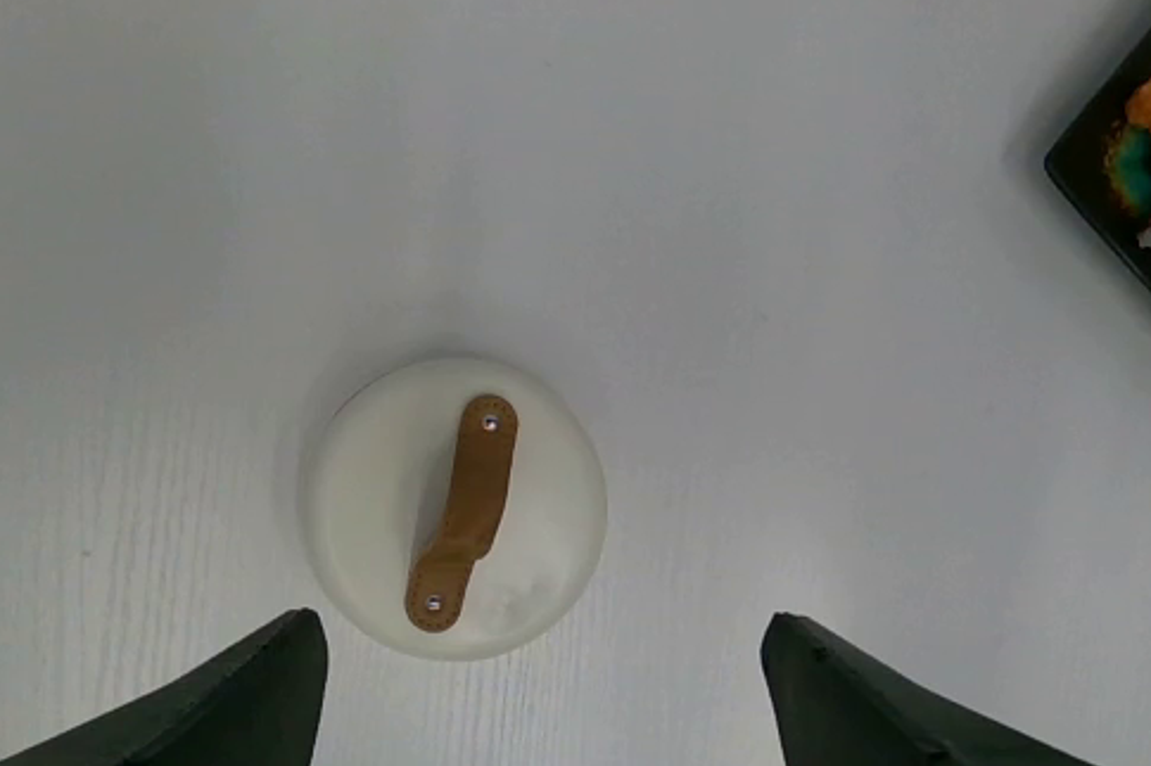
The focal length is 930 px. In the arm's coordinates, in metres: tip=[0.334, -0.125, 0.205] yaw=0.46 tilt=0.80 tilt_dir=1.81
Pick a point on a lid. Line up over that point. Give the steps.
Lid: pixel (537, 480)
Where the gripper would land: (451, 536)
Gap right in the picture: about 0.032 m
Gap up in the picture: about 0.018 m
Picture right, in the arm's axes = (cos(yaw), sin(yaw)) = (cos(0.46), sin(0.46)) = (0.896, 0.444)
Picture up, in the arm's axes = (-sin(yaw), cos(yaw)) = (-0.444, 0.896)
Move = gap right * picture right + gap up * picture up = 0.032 * (0.896, 0.444) + 0.018 * (-0.444, 0.896) = (0.021, 0.030) m
Goal = tip + move = (0.334, -0.125) + (0.021, 0.030) = (0.355, -0.095) m
Distance to move = sqrt(0.021^2 + 0.030^2) = 0.037 m
Lined up to begin with (within 0.02 m)? 0.037 >= 0.02, so no
